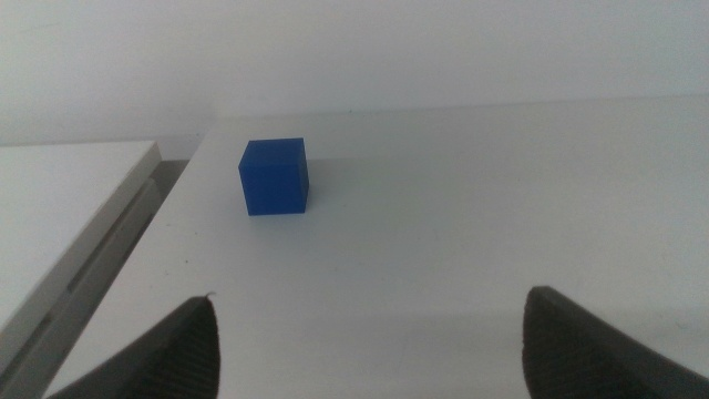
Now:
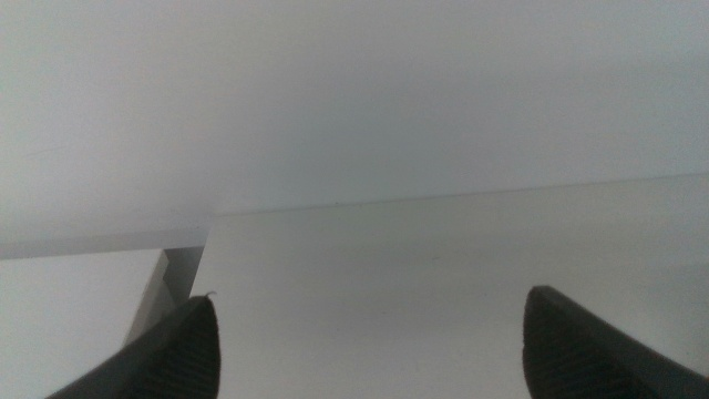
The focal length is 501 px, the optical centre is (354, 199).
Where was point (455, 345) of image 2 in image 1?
[478, 221]
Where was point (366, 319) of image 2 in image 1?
[372, 199]
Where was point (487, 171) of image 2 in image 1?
[517, 76]
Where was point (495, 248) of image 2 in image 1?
[526, 146]
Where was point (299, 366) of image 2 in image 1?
[290, 234]
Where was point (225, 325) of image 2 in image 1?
[208, 200]
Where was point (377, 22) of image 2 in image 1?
out of view
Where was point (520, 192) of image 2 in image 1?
[553, 104]
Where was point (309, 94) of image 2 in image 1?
out of view
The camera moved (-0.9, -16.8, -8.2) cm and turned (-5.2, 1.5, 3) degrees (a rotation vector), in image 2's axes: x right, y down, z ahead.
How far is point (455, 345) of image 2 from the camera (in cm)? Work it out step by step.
In image 1: (478, 221)
Lens distortion: small
Without the rotation = (478, 221) rotated by (5.2, -1.5, -3) degrees = (464, 169)
Disparity in y = 169 - 345 = -176 px
Pixels from centre = 169 - 199 = -30 px
Depth = (focal length * move down - pixels from centre * move ahead) / disparity = (501 * (-16.8) - (-30) * (-8.2)) / (-176) = (-8416.8 - 246) / (-176) = -8662.8 / (-176) = 49.2 cm
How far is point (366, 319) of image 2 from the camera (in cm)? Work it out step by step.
In image 1: (372, 199)
Lens distortion: small
Without the rotation = (372, 199) rotated by (5.2, -1.5, -3) degrees = (358, 153)
Disparity in y = 153 - 319 = -166 px
Pixels from centre = 153 - 199 = -46 px
Depth = (focal length * move down - pixels from centre * move ahead) / disparity = (501 * (-16.8) - (-46) * (-8.2)) / (-166) = (-8416.8 - 377.2) / (-166) = -8794 / (-166) = 53.0 cm
